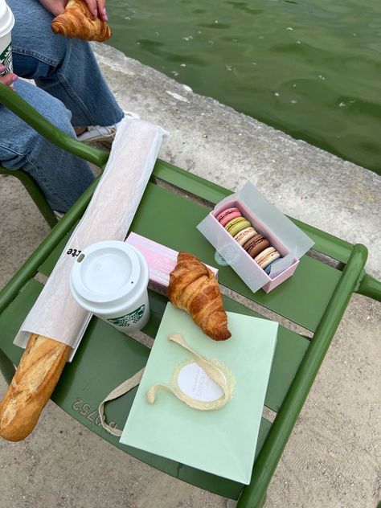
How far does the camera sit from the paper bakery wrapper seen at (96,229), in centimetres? 89.1
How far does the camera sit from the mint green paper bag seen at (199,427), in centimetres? 73.8
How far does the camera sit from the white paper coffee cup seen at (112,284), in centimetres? 71.9
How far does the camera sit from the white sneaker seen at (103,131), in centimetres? 128.3
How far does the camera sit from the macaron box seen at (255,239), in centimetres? 84.0
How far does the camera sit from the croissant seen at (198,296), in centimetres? 75.3
